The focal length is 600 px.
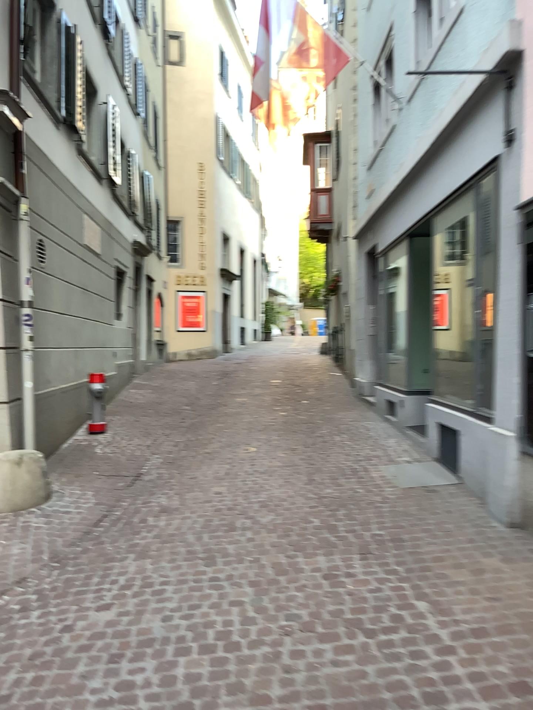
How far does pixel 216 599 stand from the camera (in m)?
3.16

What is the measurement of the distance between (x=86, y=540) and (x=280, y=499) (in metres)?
1.48

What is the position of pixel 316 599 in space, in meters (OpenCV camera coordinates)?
(0.26, 1.28, 3.04)

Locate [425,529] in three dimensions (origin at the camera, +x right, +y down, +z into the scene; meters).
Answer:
(1.03, 1.18, 3.85)

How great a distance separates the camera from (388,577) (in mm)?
3213

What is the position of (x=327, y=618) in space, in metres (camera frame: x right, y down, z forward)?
(0.30, 1.29, 2.84)

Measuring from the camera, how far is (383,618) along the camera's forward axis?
9.15 ft

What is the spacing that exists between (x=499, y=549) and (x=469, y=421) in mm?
1203

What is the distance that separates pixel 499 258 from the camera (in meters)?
4.05

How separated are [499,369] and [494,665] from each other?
83.0 inches

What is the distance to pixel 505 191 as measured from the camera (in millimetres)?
4027

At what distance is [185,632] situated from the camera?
2850 mm

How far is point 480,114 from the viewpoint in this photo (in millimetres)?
4527

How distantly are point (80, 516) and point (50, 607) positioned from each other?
1449mm

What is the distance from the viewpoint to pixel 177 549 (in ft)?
12.8

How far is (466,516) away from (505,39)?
322cm

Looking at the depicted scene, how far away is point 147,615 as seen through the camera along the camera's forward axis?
3.05 meters
